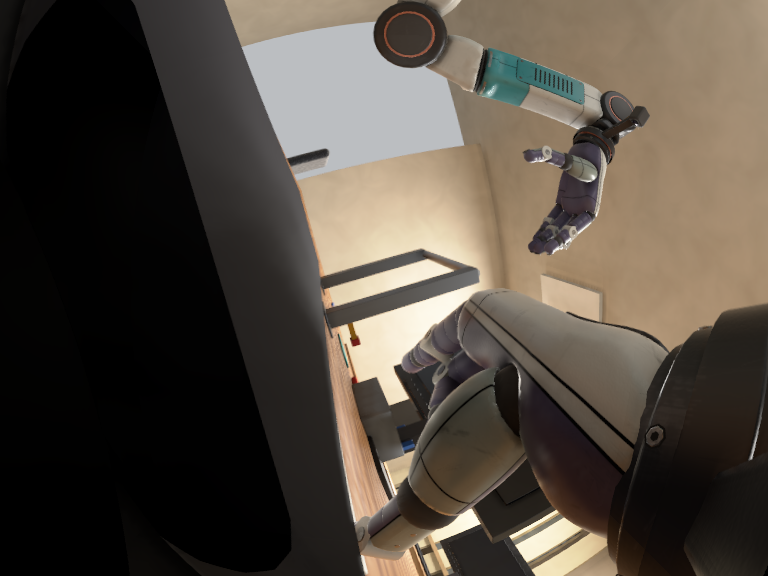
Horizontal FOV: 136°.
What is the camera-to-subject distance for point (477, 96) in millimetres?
3386

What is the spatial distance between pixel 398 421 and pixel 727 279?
3155 mm

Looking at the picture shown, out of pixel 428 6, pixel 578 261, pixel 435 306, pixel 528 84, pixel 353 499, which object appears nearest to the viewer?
pixel 353 499

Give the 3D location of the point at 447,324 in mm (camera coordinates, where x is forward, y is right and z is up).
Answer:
(146, 29, -17)

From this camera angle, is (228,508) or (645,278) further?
(645,278)

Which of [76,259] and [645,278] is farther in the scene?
[645,278]

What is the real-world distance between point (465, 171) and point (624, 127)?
3.78 metres

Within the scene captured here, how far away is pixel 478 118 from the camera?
11.706 feet

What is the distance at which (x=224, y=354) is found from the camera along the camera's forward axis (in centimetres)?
3.3

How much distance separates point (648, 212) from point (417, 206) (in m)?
2.56

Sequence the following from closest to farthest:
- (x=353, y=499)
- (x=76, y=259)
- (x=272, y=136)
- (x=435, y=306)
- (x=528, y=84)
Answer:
1. (x=76, y=259)
2. (x=272, y=136)
3. (x=353, y=499)
4. (x=528, y=84)
5. (x=435, y=306)

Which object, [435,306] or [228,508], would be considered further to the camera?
[435,306]

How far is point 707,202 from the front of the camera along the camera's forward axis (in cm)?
124.7

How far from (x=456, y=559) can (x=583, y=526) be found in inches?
100.15

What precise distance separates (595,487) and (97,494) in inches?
2.90

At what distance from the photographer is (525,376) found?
69mm

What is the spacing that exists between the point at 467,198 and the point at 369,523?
411.8cm

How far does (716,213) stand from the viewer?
120.0 centimetres

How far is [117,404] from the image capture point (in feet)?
0.04

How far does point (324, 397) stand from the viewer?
0.159 ft

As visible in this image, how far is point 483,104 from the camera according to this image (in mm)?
3344

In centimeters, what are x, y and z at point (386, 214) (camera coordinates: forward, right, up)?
(371.1, 2.9, 86.1)

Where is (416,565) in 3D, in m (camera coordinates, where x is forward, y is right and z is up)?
(1.179, 0.161, -1.377)
